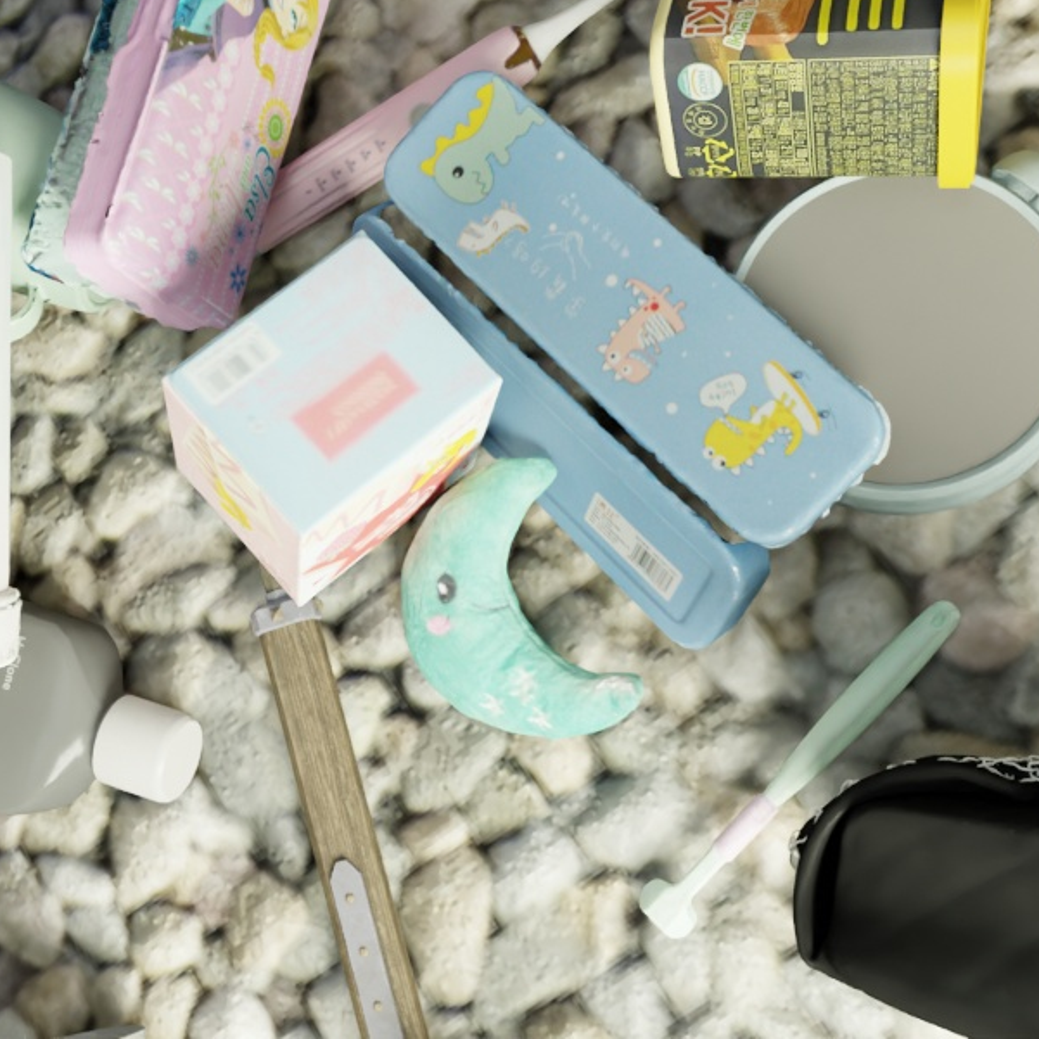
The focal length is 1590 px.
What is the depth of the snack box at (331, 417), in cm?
58.4
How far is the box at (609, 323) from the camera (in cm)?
57.1
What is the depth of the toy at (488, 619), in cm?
59.0
